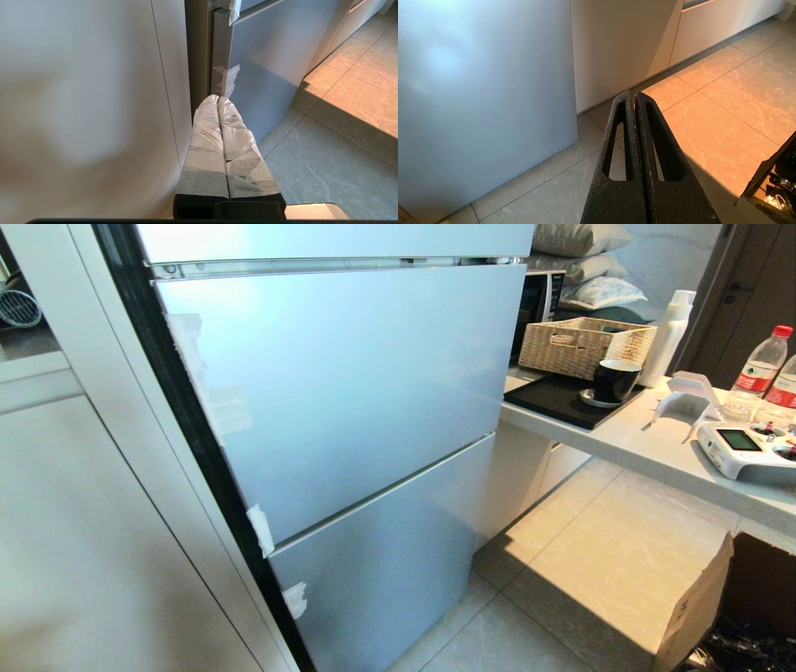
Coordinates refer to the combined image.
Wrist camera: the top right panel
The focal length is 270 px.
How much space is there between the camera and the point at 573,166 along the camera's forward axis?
1.10 metres

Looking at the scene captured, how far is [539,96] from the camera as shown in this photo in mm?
861

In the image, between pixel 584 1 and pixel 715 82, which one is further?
pixel 715 82

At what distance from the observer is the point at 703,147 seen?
115.7 centimetres

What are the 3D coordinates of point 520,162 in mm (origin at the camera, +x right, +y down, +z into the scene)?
(-285, 187, 1000)

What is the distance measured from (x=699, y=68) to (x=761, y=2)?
0.64 meters

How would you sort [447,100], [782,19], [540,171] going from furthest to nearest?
[782,19] > [540,171] > [447,100]

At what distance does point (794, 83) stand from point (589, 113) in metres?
1.22

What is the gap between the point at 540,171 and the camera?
1.08 meters

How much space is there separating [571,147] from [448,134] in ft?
1.73

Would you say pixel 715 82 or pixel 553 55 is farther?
pixel 715 82

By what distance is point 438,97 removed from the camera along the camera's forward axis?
2.176 ft

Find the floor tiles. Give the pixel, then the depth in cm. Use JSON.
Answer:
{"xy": [717, 124], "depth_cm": 125.6}

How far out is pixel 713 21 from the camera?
1.43 m

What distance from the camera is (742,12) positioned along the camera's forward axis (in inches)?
62.26

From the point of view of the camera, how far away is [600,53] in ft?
3.39

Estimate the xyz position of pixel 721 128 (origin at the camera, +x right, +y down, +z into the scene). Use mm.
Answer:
(595, 79, 1238)

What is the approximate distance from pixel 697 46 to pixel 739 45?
51.9 centimetres
